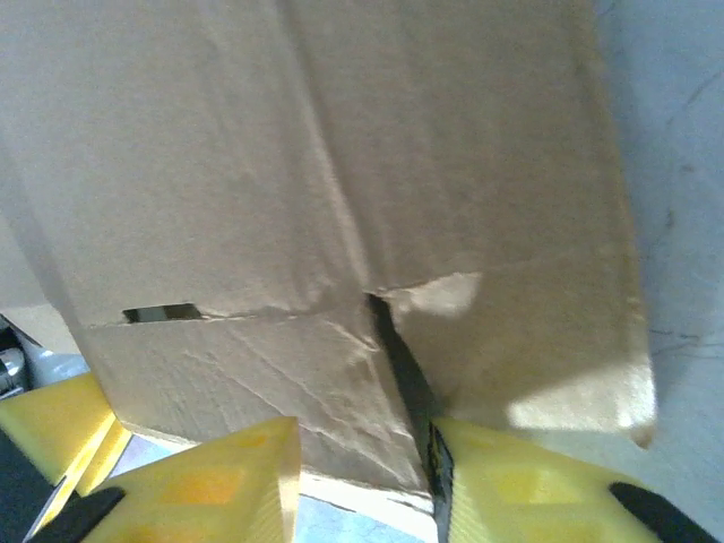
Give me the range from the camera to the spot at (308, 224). 0.085 m
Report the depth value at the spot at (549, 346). 0.073 m
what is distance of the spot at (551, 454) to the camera 0.073 m
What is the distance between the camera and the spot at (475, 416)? 0.087 m
